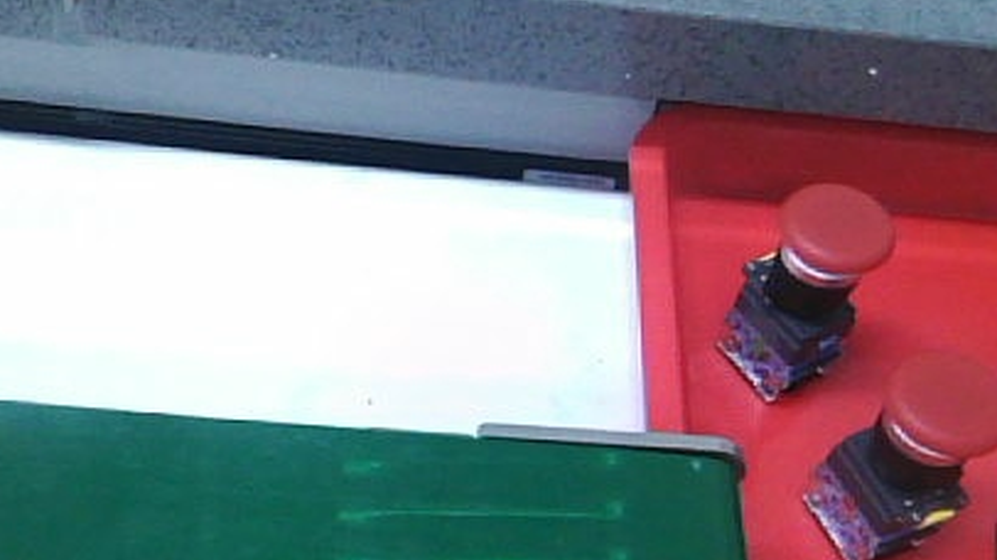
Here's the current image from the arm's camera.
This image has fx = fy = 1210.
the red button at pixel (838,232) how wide 0.035 meters
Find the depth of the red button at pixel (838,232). 0.393 meters
